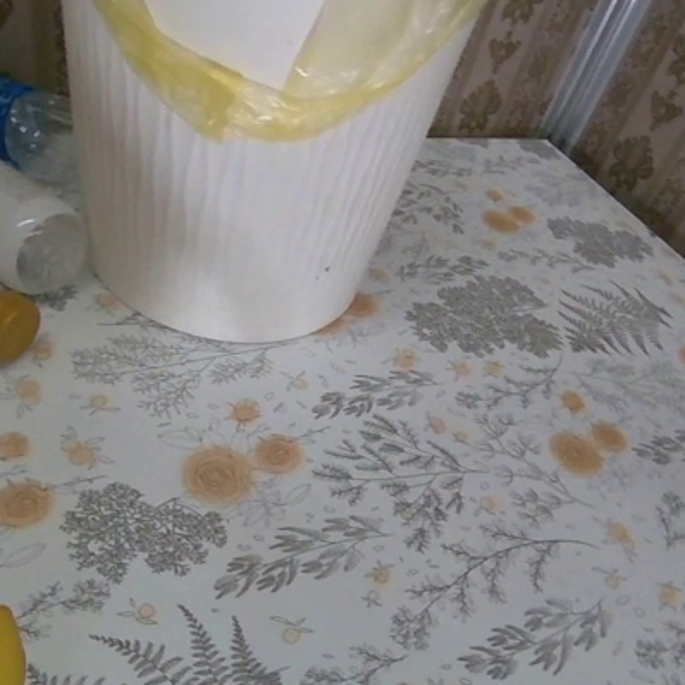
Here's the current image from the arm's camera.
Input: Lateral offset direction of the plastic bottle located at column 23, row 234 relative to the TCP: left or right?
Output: left
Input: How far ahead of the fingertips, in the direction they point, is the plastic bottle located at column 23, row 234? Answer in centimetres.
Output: about 33.9 centimetres
